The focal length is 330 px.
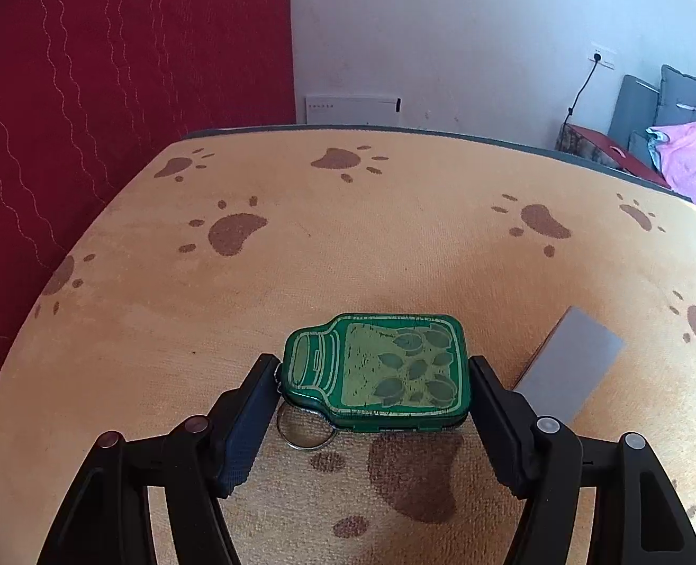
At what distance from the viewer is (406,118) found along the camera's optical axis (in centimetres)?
126.4

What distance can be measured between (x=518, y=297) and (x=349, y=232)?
0.11 meters

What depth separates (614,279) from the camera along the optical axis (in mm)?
169

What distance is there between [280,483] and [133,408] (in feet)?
0.26

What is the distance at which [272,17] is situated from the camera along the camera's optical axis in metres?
0.74

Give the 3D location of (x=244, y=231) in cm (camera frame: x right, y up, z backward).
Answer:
(-6.7, 3.2, -20.2)

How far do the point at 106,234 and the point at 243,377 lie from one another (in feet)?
0.61

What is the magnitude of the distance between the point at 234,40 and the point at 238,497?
2.508 ft

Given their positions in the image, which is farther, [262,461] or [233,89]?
[233,89]

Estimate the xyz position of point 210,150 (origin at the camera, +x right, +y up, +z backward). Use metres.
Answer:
(-0.143, 0.133, -0.294)

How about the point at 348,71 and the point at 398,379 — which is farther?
the point at 348,71

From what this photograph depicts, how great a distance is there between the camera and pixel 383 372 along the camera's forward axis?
10.3cm

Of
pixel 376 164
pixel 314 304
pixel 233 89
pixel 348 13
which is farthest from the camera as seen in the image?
pixel 348 13

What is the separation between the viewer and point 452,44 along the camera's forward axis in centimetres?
99.9

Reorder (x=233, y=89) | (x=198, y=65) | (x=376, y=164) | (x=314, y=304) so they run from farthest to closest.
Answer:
(x=233, y=89) → (x=198, y=65) → (x=376, y=164) → (x=314, y=304)

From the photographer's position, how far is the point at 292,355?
0.354ft

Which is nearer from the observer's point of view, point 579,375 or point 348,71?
point 579,375

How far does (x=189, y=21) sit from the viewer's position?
1.143 feet

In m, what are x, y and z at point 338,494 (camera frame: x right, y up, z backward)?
(-0.005, -0.078, -0.102)

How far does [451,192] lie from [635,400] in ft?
0.62

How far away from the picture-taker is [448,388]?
3.83 inches

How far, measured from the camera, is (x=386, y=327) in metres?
0.11

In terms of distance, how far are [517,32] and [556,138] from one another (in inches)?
21.11
